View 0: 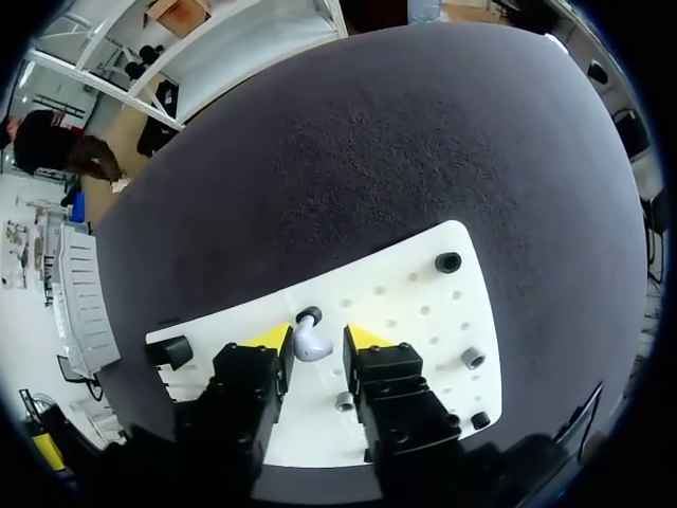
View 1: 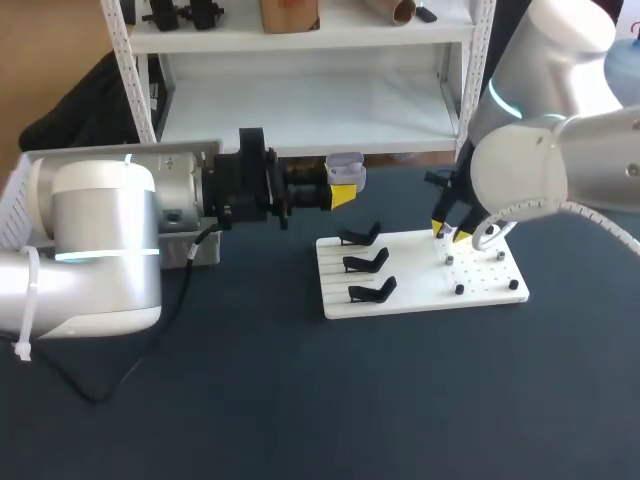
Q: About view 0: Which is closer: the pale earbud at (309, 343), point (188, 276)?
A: The pale earbud at (309, 343).
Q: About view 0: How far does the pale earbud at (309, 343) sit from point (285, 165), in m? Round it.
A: 0.11m.
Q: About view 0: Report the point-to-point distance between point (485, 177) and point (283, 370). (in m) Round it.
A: 0.15m.
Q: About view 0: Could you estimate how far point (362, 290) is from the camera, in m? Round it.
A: 0.12m.
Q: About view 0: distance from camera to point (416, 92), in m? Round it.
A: 0.12m.
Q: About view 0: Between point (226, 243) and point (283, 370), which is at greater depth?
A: Point (226, 243).
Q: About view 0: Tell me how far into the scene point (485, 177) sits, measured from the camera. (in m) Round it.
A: 0.11m.
